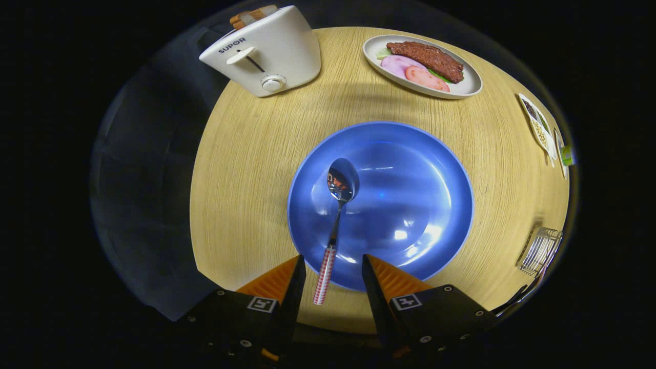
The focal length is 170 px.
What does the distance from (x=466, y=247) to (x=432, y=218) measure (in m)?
0.081

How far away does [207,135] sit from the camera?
257 mm

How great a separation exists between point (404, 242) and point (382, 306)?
0.113 meters

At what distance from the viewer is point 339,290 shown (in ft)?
0.640

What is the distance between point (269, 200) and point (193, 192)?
0.694 feet

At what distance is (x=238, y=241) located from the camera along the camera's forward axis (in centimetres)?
23.5

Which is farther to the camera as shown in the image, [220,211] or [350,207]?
[220,211]

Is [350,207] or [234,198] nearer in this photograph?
[350,207]

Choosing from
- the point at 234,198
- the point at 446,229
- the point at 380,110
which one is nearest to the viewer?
the point at 446,229

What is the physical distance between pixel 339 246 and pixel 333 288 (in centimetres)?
8.1

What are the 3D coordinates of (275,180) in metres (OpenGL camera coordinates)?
(-0.076, 0.016, -0.217)

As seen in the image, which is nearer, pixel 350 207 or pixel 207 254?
pixel 350 207

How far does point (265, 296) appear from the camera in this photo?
0.075 metres

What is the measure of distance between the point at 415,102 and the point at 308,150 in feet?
0.537

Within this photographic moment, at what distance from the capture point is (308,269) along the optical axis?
207 millimetres

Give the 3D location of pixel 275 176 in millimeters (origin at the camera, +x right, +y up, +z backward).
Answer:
(-76, 24, -217)

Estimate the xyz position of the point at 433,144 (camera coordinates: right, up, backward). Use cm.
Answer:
(10.4, 5.5, -14.5)

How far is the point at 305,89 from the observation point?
0.210 meters

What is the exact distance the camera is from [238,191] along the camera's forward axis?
0.233 m

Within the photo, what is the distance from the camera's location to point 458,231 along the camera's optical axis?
13.9 cm

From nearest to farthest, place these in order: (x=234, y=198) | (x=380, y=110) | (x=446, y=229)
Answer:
(x=446, y=229) → (x=380, y=110) → (x=234, y=198)

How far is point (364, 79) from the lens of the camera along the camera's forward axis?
18.8cm

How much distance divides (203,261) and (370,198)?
0.393 meters
